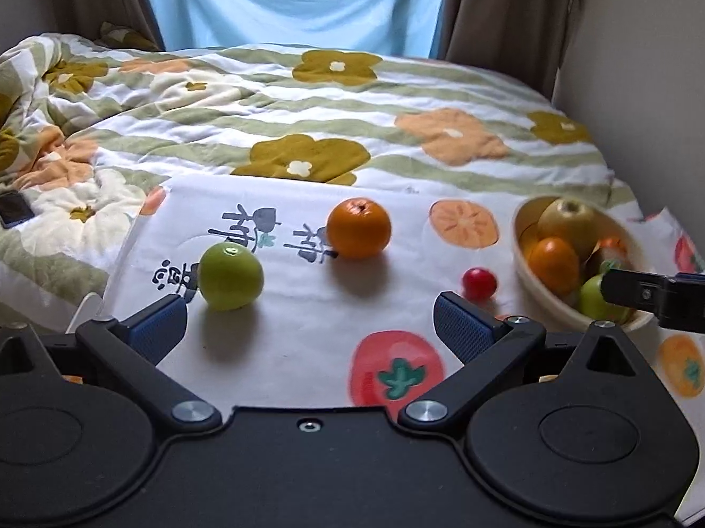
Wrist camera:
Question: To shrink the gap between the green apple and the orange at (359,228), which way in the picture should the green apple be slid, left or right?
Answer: Right

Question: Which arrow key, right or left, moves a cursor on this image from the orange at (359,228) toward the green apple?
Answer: Left

